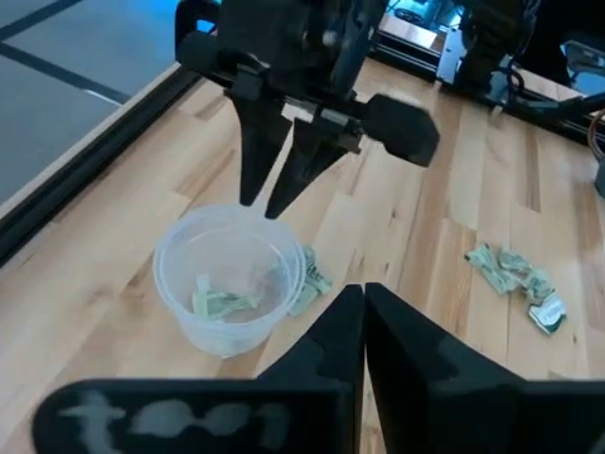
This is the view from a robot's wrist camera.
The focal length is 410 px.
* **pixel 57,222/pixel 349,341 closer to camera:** pixel 349,341
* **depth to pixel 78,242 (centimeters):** 37.7
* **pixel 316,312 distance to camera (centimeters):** 37.7
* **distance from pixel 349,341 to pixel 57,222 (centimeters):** 39.0
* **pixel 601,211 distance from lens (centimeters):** 55.6
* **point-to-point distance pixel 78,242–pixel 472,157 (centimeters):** 50.0
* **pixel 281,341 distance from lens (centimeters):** 35.4
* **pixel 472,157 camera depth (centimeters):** 57.4
